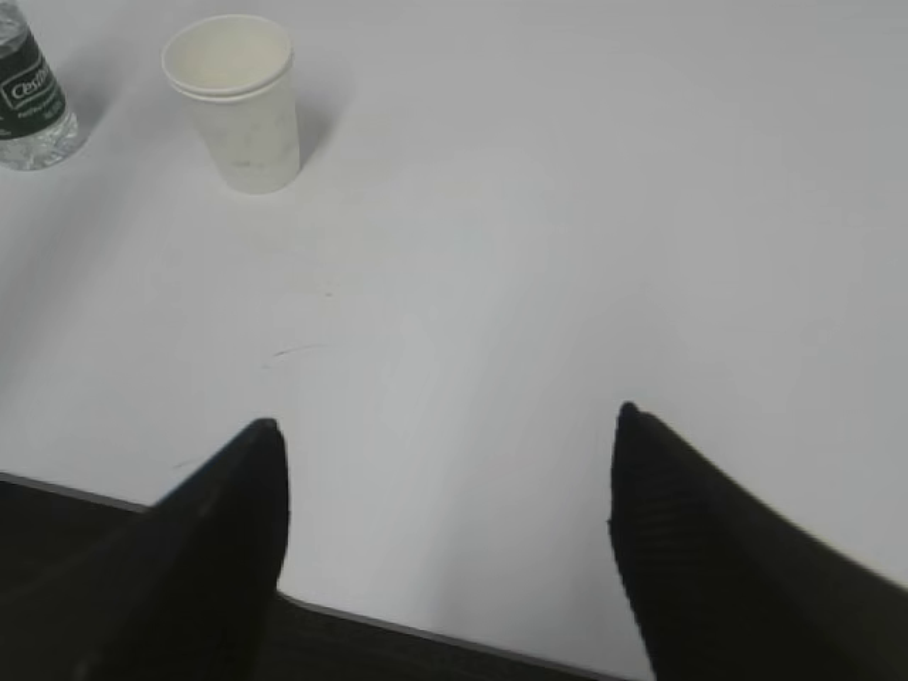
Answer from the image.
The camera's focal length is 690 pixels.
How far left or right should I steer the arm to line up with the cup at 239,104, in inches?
About 4 in to the left.
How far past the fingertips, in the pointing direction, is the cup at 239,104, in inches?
About 12 in, forward only.
